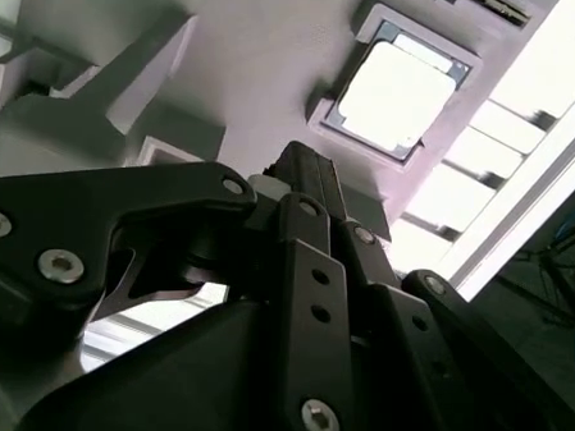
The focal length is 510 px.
Prompt: Can you tell how far the spot at pixel (571, 67) is from the camera?
Response: 0.247 m

Prompt: Checking: how far is the spot at pixel (302, 395) from my camera right now?
Response: 0.068 m

Prompt: does the spot at pixel (547, 365) sit further than 0.8 m away from the lens
Response: yes

Prompt: what is distance between the spot at pixel (547, 365) and the spot at pixel (44, 85)
Response: 1.687 m

Prompt: Distance from the spot at pixel (429, 320) to the spot at pixel (571, 67)?
Response: 0.205 m

Prompt: Which is at less depth: the spot at pixel (44, 85) or the spot at pixel (17, 147)?
Response: the spot at pixel (17, 147)

Prompt: Camera distance of the spot at pixel (147, 415)?
Response: 0.063 m

